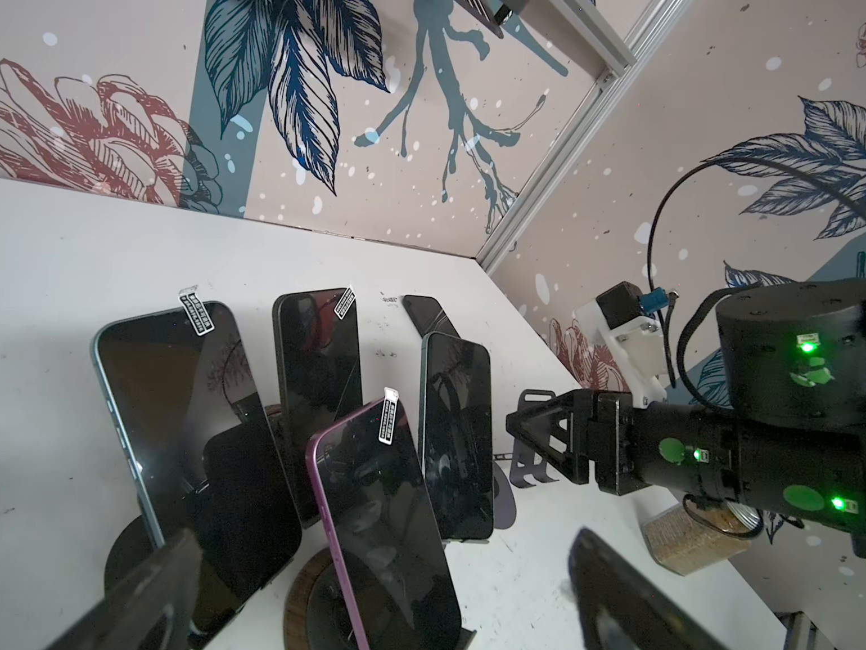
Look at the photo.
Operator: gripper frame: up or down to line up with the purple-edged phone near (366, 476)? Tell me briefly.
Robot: Go down.
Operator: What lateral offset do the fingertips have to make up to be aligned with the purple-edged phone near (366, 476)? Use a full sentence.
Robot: The arm's lateral step to align the jaws with the purple-edged phone near (366, 476) is 0.006 m to the left.
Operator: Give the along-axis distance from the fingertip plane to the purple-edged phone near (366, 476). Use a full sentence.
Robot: Projected onto the approach axis, the distance from the fingertips to the purple-edged phone near (366, 476) comes to 0.086 m.
